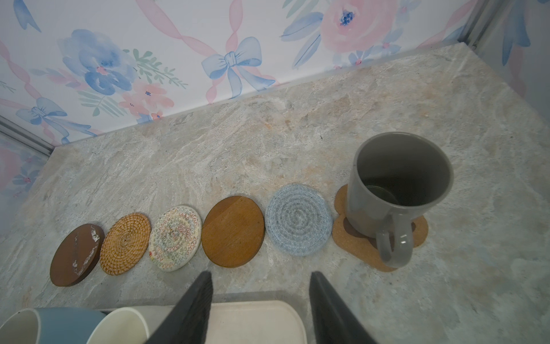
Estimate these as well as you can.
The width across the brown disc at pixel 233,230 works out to 10.7 centimeters.
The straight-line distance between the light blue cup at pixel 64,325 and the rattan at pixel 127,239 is 14.7 centimeters.
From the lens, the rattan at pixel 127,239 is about 36.8 centimeters away.
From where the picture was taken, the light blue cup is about 23.2 centimeters away.
